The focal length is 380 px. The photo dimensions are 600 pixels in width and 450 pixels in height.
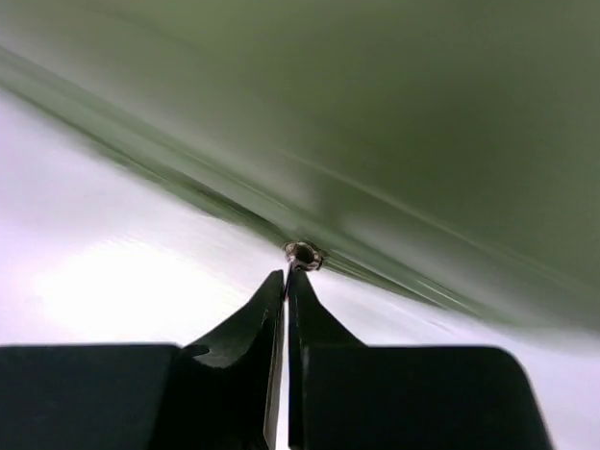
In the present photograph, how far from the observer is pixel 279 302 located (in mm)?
106

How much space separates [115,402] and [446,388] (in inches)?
1.04

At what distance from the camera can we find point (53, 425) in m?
0.029

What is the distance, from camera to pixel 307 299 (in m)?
0.109

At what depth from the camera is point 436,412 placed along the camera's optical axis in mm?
29

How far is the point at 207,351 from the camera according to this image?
7.1 cm

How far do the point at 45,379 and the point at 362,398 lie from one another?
26 mm

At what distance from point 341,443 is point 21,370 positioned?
0.027 meters

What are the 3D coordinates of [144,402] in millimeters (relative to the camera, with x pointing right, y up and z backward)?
(-12, -14, -30)

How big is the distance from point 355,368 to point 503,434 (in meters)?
0.012

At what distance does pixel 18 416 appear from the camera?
0.029 metres

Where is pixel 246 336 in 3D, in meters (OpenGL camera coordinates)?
(-0.012, -0.024, -0.082)

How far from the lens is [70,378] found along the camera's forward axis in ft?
0.102

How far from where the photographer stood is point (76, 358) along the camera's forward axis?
3.2cm

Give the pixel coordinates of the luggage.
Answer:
(424, 111)
